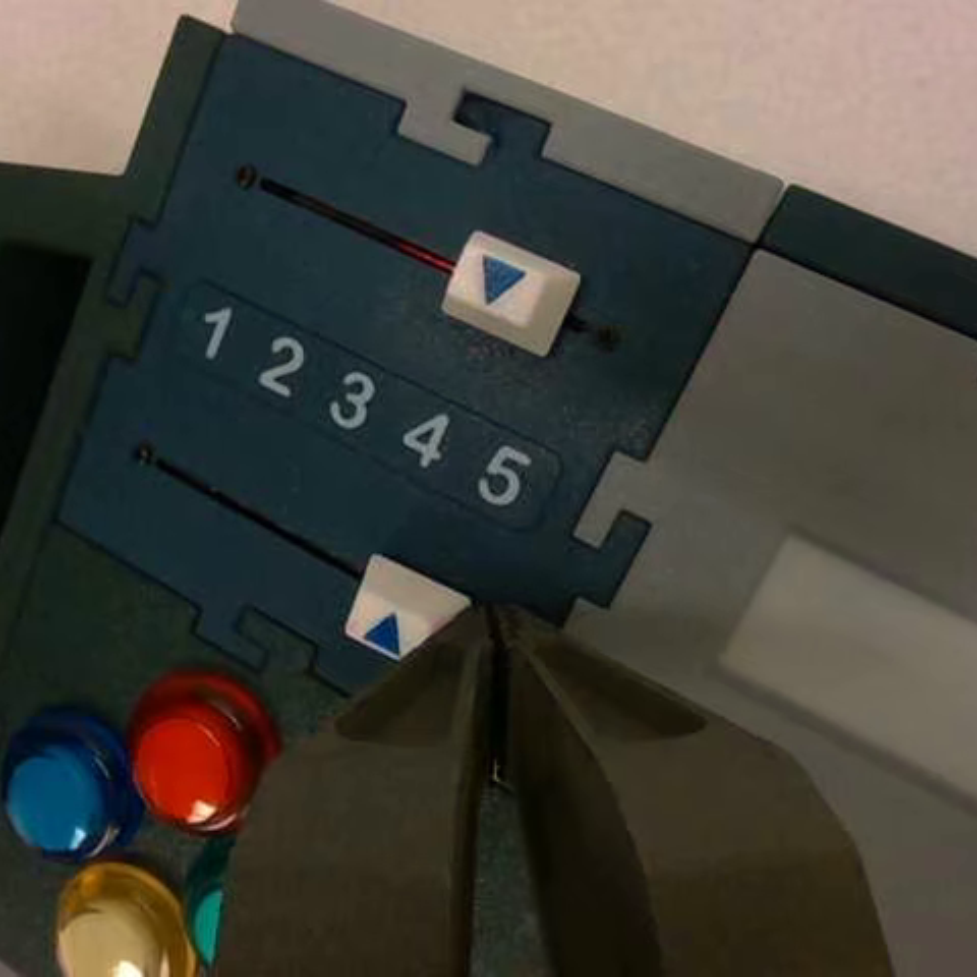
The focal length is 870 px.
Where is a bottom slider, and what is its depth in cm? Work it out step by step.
Pixel: (408, 605)
Edges: (385, 654), (422, 577)
Size in pixels = sqrt((422 - 385)**2 + (654 - 577)**2) = 85 px
Physical size ~ 1.5 cm
Depth = focal length * physical size / size in pixels = 870 * 1.5 / 85 = 15.4 cm
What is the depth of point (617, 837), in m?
0.076
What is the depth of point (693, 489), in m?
0.141
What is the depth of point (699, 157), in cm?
13.5
